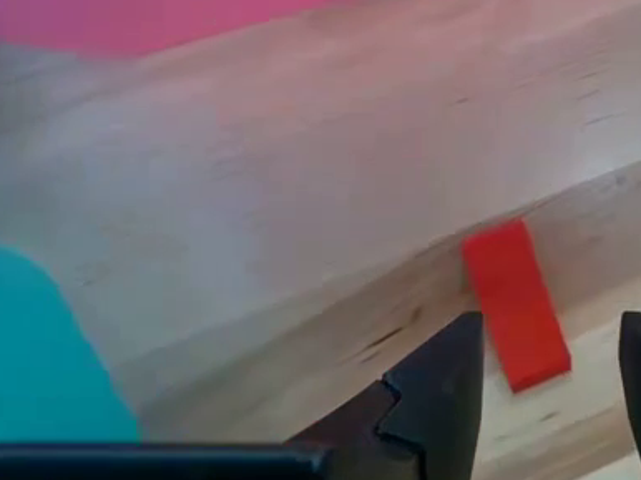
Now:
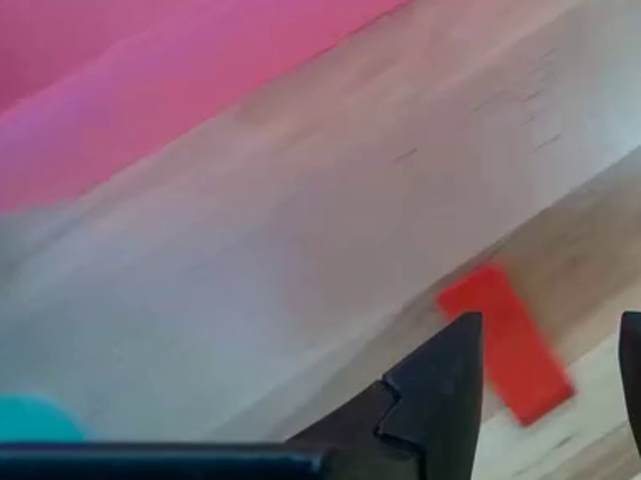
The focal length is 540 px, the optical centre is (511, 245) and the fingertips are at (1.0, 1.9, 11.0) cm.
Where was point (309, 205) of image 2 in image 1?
[355, 127]
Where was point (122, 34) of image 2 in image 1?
out of view
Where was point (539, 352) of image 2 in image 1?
[546, 320]
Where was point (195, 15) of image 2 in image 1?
out of view
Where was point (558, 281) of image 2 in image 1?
[578, 255]
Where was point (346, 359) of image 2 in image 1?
[353, 290]
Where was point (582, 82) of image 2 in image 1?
[638, 74]
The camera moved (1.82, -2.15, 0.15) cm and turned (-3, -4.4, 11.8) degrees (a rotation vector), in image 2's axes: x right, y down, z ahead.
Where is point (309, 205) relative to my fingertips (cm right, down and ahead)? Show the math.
Same point in image 1: (355, 127)
Lens distortion: small
With the camera's turn undone = (355, 127) rotated by (3, 4.4, -11.8) degrees = (374, 130)
Disparity in y = 130 - 205 = -75 px
Pixels from centre = 130 - 245 = -115 px
Depth = (focal length × move down - pixels from centre × move ahead) / disparity = (540 × (-2.15) - (-115) × 0.15) / (-75) = (-1161 - (-17.25)) / (-75) = -1143.75 / (-75) = 15.2 cm
Right of the camera = (x - centre x) × depth / focal length = (309 - 511) × 15.2 / 540 = -5.7 cm
Down from the camera = (y - centre y) × depth / focal length = (205 - 245) × 15.2 / 540 = -1.1 cm
Offset = (right, down, depth) - fingertips = (-5.7, -1.1, 15.2) - (1.0, 1.9, 11.0) = (-6.7, -3.0, 4.2) cm
Would the fingertips close on that exact spot? no
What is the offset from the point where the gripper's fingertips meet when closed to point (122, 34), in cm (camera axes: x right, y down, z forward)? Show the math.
Same point in image 1: out of view, so can't triangulate
Depth ≈ 14.0 cm
Right of the camera ≈ -10.2 cm
Down from the camera ≈ -5.6 cm
Offset = (right, down, depth) - fingertips = (-10.2, -5.6, 14.0) - (1.0, 1.9, 11.0) = (-11.2, -7.5, 3.0) cm
Would the fingertips close on that exact spot? no
